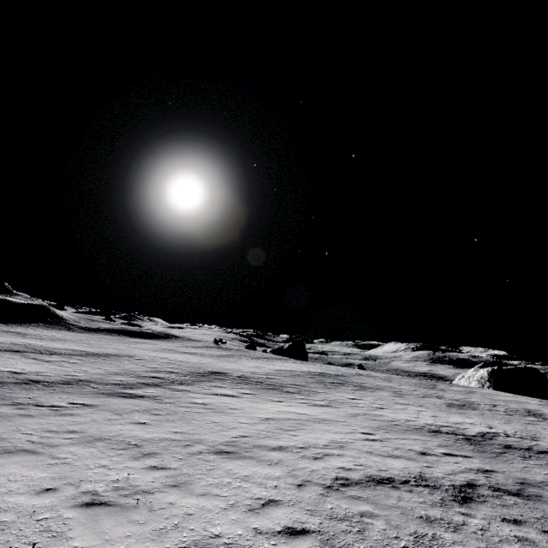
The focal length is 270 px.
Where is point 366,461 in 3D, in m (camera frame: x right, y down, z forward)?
(3.24, 6.62, 9.65)

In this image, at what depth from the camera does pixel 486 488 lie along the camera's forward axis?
341 inches

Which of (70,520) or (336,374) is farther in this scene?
(336,374)

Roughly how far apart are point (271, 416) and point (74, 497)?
10.1m

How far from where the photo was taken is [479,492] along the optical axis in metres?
8.29

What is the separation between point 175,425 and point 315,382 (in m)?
22.7

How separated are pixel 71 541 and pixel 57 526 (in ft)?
1.89

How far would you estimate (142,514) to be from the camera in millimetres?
5422

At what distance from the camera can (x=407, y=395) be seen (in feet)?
99.0

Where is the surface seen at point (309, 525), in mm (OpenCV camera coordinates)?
(736, 5206, 5676)

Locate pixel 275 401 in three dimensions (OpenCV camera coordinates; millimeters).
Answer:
(88, 8752, 18859)

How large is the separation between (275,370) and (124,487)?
108ft

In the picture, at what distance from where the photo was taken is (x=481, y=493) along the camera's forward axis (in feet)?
27.0

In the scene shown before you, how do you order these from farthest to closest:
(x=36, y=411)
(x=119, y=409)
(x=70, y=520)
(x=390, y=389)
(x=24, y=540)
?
1. (x=390, y=389)
2. (x=119, y=409)
3. (x=36, y=411)
4. (x=70, y=520)
5. (x=24, y=540)

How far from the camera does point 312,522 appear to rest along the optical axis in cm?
577

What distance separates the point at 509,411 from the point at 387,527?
31.4 m

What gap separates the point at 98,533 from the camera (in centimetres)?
476

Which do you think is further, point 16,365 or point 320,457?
point 16,365

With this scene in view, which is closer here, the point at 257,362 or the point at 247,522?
the point at 247,522

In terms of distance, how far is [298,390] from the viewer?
81.4 feet

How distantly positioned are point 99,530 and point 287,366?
138ft

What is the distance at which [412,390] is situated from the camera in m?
34.4

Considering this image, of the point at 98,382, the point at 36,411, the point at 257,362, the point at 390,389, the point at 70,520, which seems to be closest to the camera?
the point at 70,520
